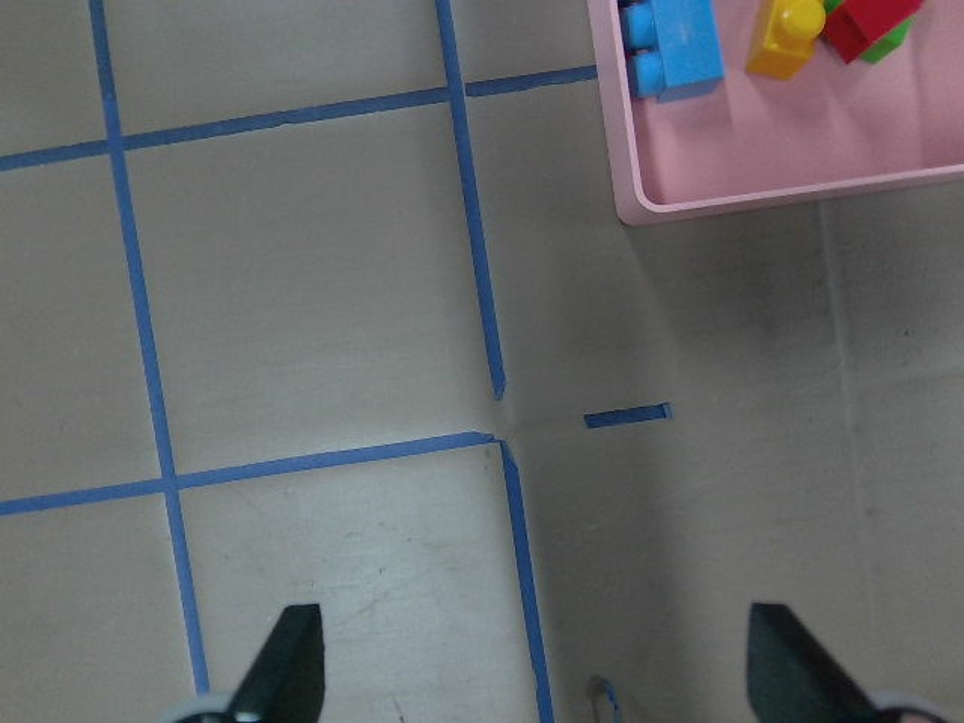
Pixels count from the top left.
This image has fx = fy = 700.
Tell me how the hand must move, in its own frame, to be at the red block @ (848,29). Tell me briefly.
Go 21.0 centimetres right, 23.3 centimetres up and 30.1 centimetres forward.

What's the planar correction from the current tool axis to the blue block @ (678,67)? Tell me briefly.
Move the gripper 10.7 centimetres right and 21.3 centimetres up.

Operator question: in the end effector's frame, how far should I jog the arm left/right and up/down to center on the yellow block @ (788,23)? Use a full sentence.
It's 16.8 centimetres right and 23.3 centimetres up in the gripper's frame.

